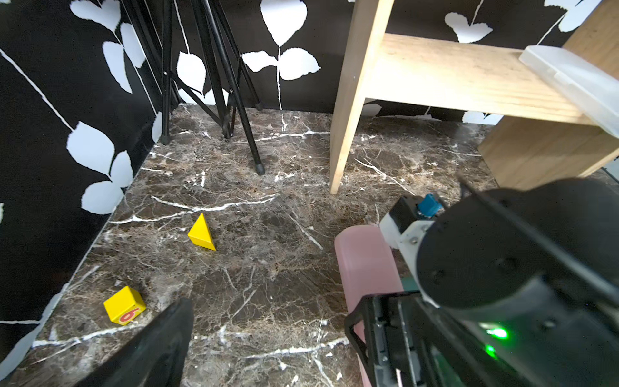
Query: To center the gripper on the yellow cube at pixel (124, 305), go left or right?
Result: left
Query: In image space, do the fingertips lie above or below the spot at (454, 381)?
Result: above
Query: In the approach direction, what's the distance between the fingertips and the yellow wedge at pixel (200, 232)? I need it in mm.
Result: 213
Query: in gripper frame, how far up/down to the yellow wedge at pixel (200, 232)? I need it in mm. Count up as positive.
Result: -124
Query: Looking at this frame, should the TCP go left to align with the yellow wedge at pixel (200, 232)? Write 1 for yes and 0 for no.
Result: 1
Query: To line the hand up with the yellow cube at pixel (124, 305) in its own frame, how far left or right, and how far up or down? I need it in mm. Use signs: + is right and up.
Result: (-226, -159)
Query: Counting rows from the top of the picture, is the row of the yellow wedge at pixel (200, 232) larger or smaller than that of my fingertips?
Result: smaller
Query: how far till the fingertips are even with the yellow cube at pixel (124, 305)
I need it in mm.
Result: 119
